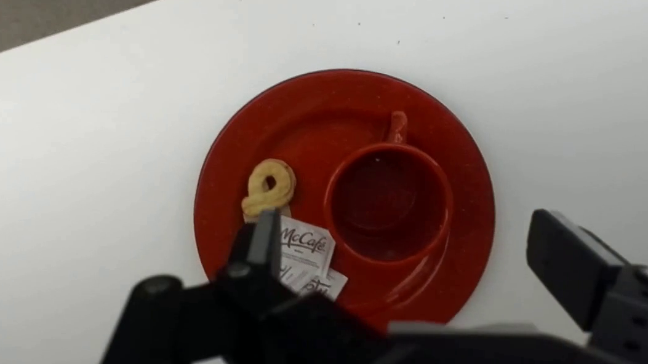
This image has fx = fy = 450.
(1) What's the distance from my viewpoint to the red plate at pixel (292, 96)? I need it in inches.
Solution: ~15.0 inches
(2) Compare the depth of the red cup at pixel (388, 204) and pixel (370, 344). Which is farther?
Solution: the red cup at pixel (388, 204)
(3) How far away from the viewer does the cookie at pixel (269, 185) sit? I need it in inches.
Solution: ~15.8 inches
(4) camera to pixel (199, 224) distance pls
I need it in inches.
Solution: ~15.8 inches
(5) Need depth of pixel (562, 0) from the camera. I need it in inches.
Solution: ~15.3 inches
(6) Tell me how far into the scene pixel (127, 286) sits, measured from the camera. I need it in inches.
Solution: ~17.1 inches
